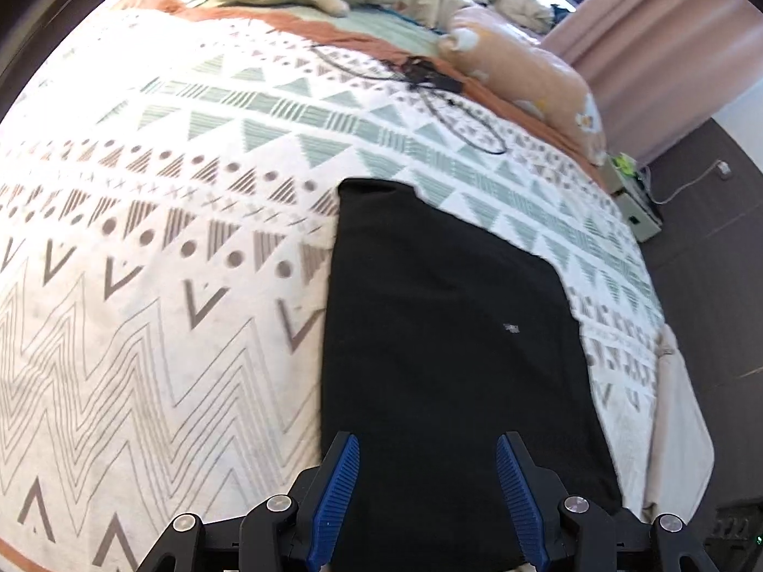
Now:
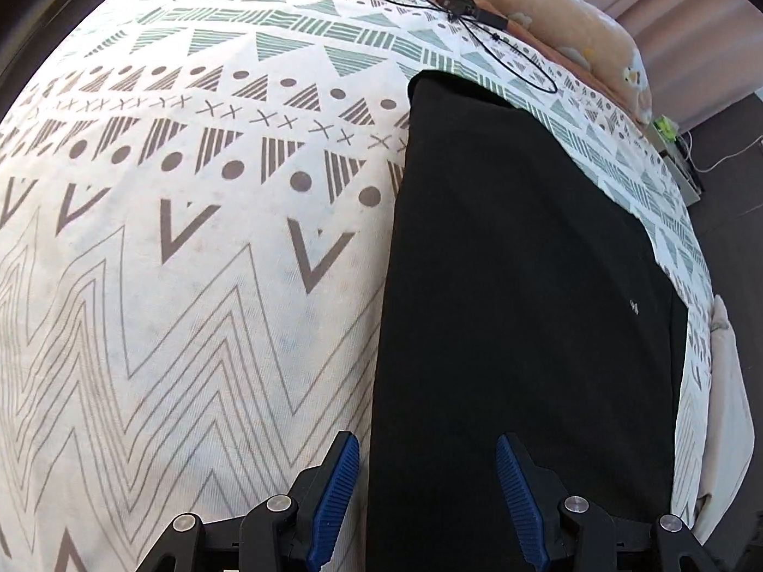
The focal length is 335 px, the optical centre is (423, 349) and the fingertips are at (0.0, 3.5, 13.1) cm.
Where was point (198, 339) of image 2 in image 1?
[220, 383]
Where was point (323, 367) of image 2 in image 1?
[304, 403]
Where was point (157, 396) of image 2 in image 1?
[194, 419]
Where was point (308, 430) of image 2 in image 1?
[294, 445]
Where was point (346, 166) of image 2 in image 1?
[316, 255]
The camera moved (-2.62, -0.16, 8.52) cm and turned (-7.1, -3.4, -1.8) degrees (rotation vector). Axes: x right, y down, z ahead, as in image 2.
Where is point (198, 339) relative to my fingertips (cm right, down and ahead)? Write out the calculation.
Same point in image 1: (220, 383)
Lens distortion: significant, but it mostly cancels in the depth
With the camera's turn undone = (220, 383) rotated by (7.1, 3.4, 1.8) degrees = (247, 335)
Disparity in x = 247 − 198 = 49 px
Pixels from centre = 247 − 423 = -176 px
Depth = (focal length × move right − pixels from centre × move ahead) ÷ disparity = (335 × (-2.62) − (-176) × 8.52) ÷ 49 = (-877.7 − (-1499.52)) ÷ 49 = 621.82 ÷ 49 = 12.7 cm
Right of the camera ≈ -10.2 cm
Down from the camera ≈ -0.4 cm
Offset = (right, down, depth) − fingertips = (-10.2, -0.4, 12.7) − (0.0, 3.5, 13.1) = (-10.2, -3.9, -0.4) cm
Would closing now pinch that exact spot? no
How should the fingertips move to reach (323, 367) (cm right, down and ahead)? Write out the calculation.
Same point in image 1: (304, 403)
Lens distortion: too large to triangulate
Depth ≈ 16.3 cm
Right of the camera = (x − centre x) × depth ÷ focal length = (323 − 423) × 16.3 ÷ 335 = -4.9 cm
Down from the camera = (y − centre y) × depth ÷ focal length = (367 − 349) × 16.3 ÷ 335 = 0.9 cm
Offset = (right, down, depth) − fingertips = (-4.9, 0.9, 16.3) − (0.0, 3.5, 13.1) = (-4.9, -2.6, 3.2) cm
Would closing now pinch that exact spot? no
